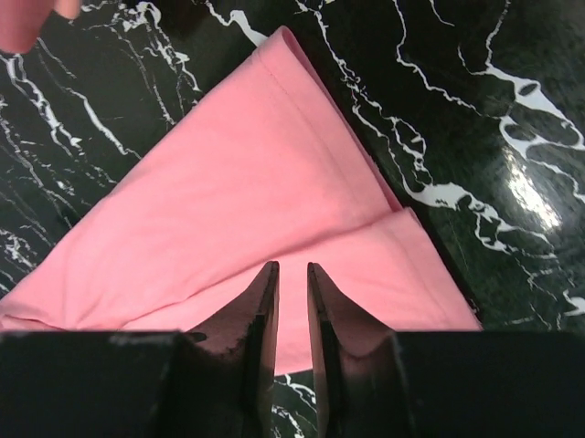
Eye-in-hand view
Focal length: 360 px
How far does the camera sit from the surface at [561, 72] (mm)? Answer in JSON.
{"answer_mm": 155}
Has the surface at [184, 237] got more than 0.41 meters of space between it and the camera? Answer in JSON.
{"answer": false}
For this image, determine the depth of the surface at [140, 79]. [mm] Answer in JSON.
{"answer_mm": 240}
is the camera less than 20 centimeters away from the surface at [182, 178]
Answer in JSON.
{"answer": false}
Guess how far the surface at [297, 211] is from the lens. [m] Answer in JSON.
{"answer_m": 0.24}
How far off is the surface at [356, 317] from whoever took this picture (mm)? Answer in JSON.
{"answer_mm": 88}
